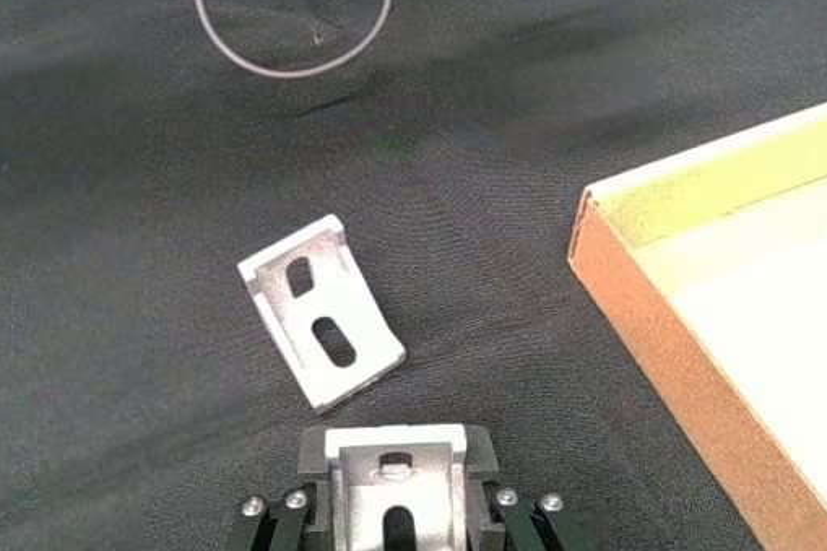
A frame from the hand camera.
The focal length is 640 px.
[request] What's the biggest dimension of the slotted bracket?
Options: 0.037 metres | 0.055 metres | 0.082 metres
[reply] 0.055 metres
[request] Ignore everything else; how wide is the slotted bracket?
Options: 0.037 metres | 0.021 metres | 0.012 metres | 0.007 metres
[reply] 0.037 metres
